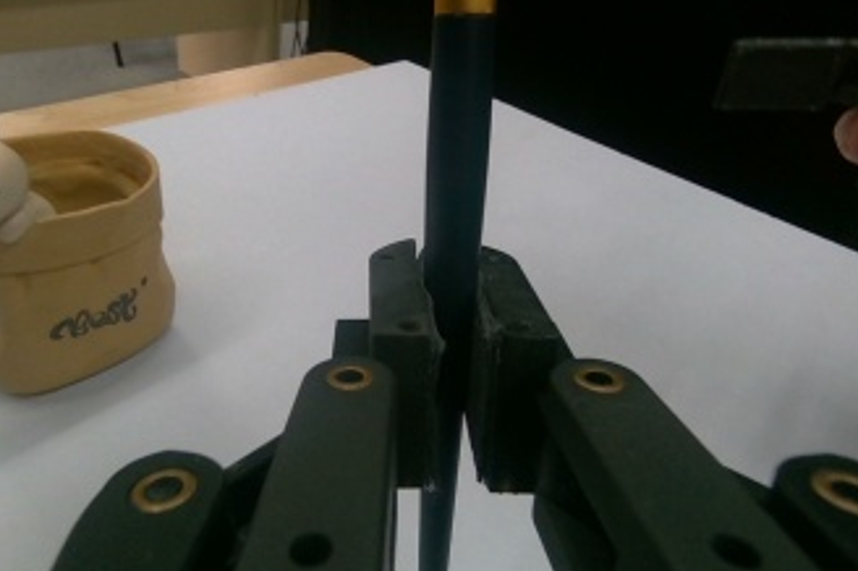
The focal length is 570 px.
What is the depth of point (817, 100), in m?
0.20
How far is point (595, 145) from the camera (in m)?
0.49
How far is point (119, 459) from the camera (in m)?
0.21
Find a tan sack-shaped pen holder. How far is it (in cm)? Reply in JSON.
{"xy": [64, 292], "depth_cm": 19.8}
